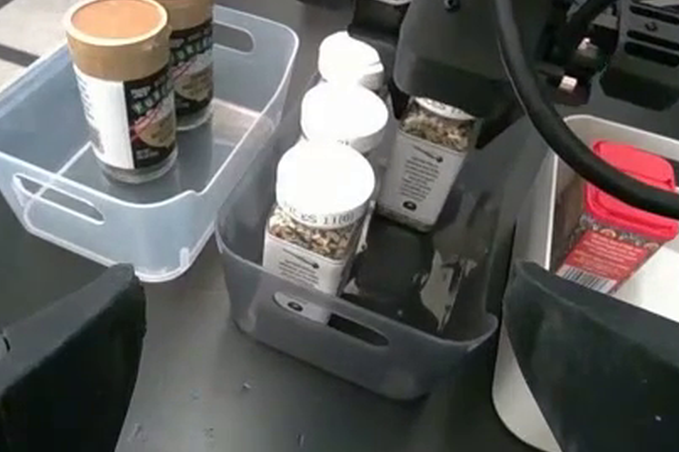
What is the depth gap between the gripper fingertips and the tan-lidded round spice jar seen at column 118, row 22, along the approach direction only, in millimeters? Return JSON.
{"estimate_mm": 239}

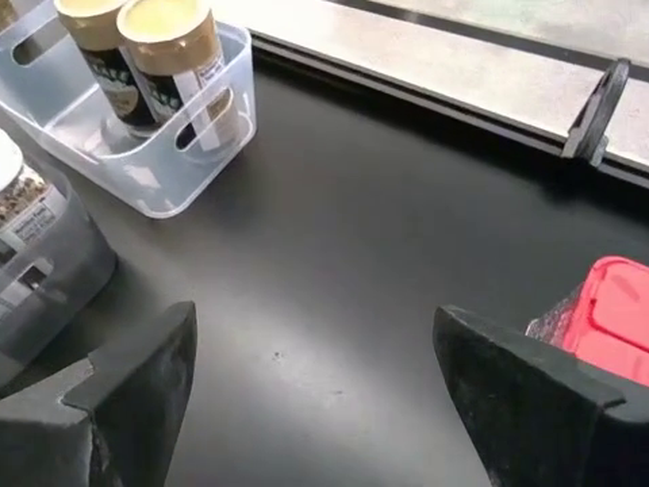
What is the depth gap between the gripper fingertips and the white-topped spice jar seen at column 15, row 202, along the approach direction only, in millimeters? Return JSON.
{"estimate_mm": 146}

